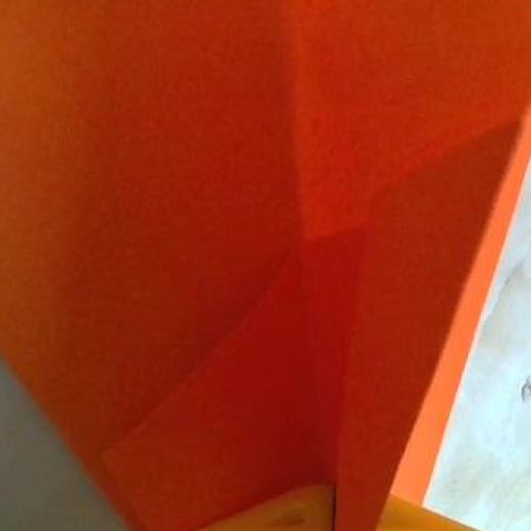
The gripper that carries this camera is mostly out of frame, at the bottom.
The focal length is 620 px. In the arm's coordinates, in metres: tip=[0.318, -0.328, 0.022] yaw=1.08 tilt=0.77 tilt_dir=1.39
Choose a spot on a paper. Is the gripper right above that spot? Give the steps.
Paper: pixel (161, 146)
Spot straight below the gripper: (317, 501)
Offset right in the image ≈ -0.024 m
Offset up in the image ≈ 0.055 m
Image right, in the arm's axes = (cos(yaw), sin(yaw)) = (cos(1.08), sin(1.08)) = (0.471, 0.882)
Image up, in the arm's axes = (-sin(yaw), cos(yaw)) = (-0.882, 0.471)
Move = offset right × image right + offset up × image up = -0.024 × (0.471, 0.882) + 0.055 × (-0.882, 0.471) = (-0.060, 0.005) m
New position = tip + move = (0.318, -0.328) + (-0.060, 0.005) = (0.258, -0.323) m
Length of the move = √((-0.060)² + 0.005²) = 0.060 m
Lined up (within 0.02 m)? 0.060 ≥ 0.02, so no
